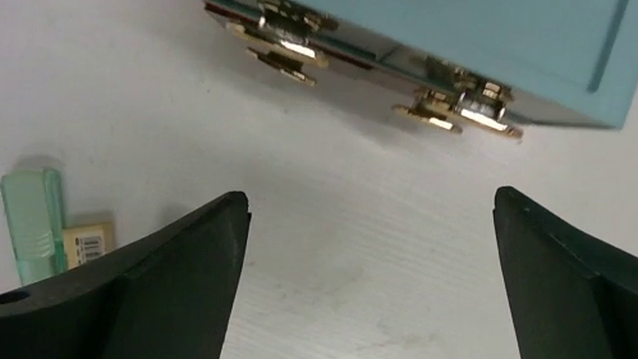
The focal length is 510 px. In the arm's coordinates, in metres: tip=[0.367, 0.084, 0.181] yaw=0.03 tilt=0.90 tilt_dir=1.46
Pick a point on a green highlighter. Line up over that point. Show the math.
Green highlighter: pixel (32, 193)
Spot straight below the gripper: (338, 170)
Offset right in the image ≈ -0.163 m
Offset up in the image ≈ -0.008 m
Image right, in the arm's axes = (cos(yaw), sin(yaw)) = (cos(0.03), sin(0.03)) = (1.000, 0.030)
Image up, in the arm's axes = (-sin(yaw), cos(yaw)) = (-0.030, 1.000)
Move = offset right × image right + offset up × image up = -0.163 × (1.000, 0.030) + (-0.008) × (-0.030, 1.000) = (-0.163, -0.013) m
Goal = tip + move = (0.367, 0.084) + (-0.163, -0.013) = (0.204, 0.071) m
Length of the move = √((-0.163)² + (-0.013)²) = 0.164 m
Lined up already (within 0.02 m)? 0.164 ≥ 0.02, so no
